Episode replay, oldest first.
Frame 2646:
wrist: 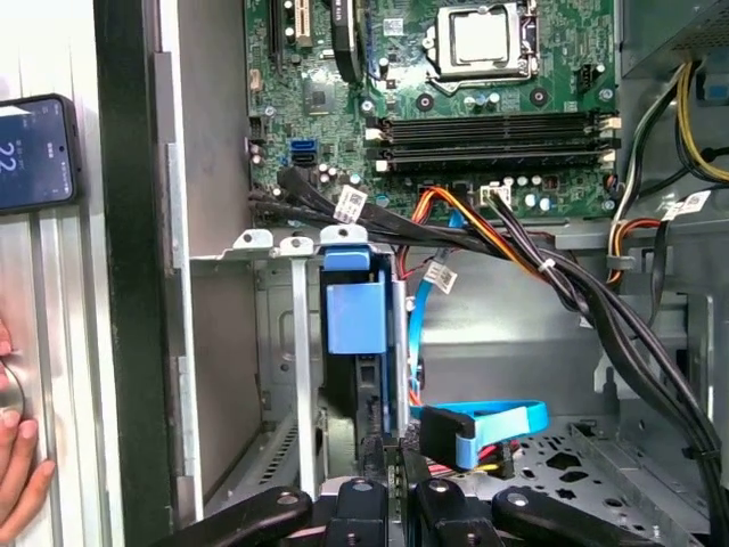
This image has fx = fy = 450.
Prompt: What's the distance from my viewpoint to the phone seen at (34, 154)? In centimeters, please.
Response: 32.4cm.

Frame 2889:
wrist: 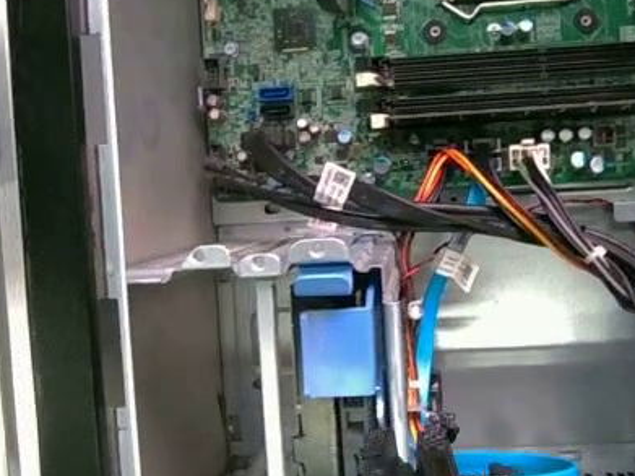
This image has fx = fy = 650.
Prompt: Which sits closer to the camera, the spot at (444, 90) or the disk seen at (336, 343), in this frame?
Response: The disk seen at (336, 343).

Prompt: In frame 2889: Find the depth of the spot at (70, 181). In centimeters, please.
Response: 18.4cm.

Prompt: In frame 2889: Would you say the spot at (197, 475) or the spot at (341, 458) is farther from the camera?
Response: The spot at (197, 475).

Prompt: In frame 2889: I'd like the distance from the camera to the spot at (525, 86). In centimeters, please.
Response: 30.7cm.

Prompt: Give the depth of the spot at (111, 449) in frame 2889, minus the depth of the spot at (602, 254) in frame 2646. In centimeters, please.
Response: -11.3cm.

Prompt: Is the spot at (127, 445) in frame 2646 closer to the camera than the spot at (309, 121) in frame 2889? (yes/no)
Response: Yes.

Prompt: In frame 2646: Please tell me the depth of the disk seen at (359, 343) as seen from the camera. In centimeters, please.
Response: 16.9cm.

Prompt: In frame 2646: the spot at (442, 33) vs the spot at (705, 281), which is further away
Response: The spot at (442, 33).

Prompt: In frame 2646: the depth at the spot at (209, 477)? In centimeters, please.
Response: 21.5cm.

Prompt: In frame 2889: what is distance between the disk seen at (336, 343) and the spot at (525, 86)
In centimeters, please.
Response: 18.2cm.

